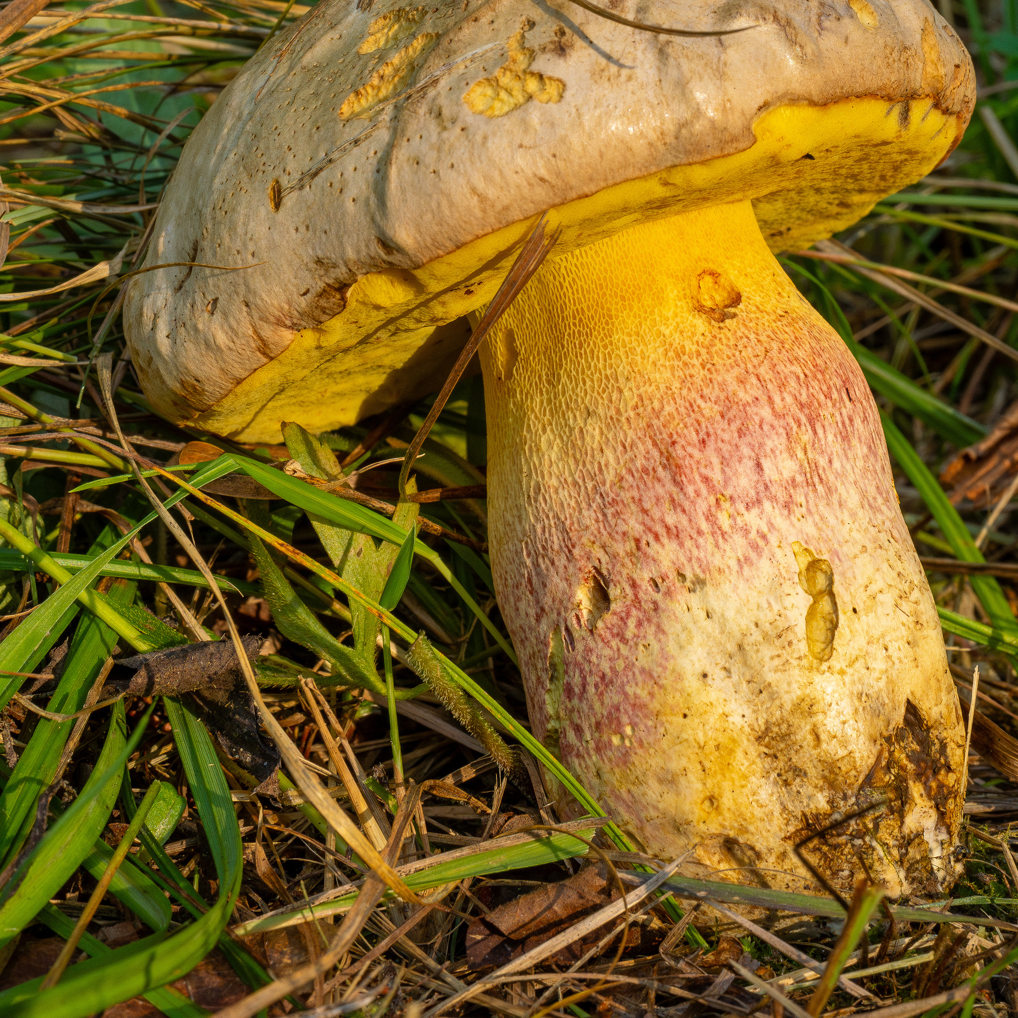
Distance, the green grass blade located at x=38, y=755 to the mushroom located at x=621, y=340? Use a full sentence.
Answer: The distance of the green grass blade located at x=38, y=755 from the mushroom located at x=621, y=340 is about 8.8 centimetres.
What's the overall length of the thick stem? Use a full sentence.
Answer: The physical length of the thick stem comes to roughly 8.8 centimetres.
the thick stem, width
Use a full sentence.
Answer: The real-world width of the thick stem is close to 5.2 centimetres.
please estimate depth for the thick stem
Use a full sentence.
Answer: The camera's distance to the thick stem comes out to 15.9 centimetres.
